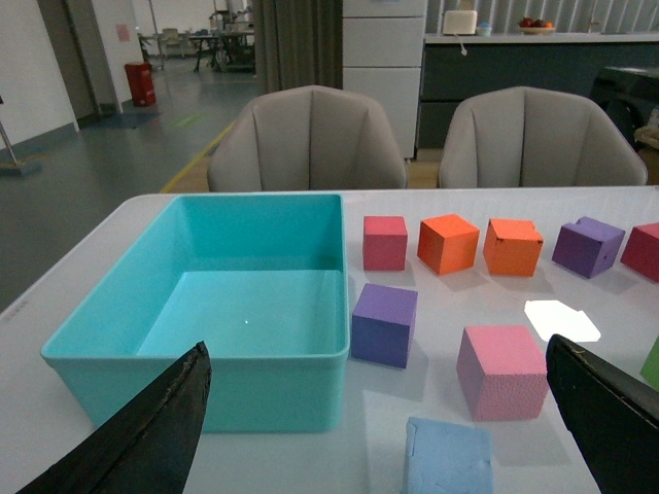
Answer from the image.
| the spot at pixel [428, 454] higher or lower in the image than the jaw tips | Lower |
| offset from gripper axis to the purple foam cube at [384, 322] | Right: 45 millimeters, then down: 187 millimeters |
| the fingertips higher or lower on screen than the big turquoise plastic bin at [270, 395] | Higher |
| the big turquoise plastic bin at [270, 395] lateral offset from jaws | Left: 55 millimeters |
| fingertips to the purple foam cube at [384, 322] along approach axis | 232 millimeters |
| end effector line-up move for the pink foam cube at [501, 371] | Right: 135 millimeters, then down: 186 millimeters |
